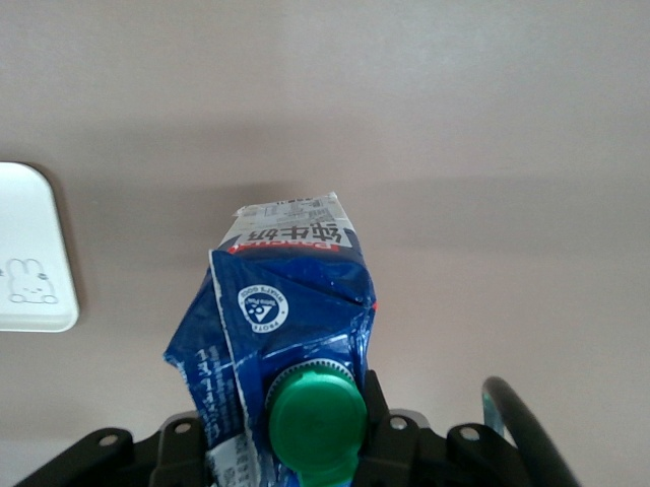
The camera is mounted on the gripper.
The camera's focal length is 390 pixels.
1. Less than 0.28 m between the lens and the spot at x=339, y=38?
no
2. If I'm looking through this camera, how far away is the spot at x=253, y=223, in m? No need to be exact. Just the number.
0.22
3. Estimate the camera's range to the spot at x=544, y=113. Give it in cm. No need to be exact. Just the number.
41
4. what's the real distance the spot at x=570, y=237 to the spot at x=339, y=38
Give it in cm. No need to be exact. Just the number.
35
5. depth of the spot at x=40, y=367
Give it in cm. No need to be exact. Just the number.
55
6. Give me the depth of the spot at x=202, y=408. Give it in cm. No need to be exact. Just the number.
11
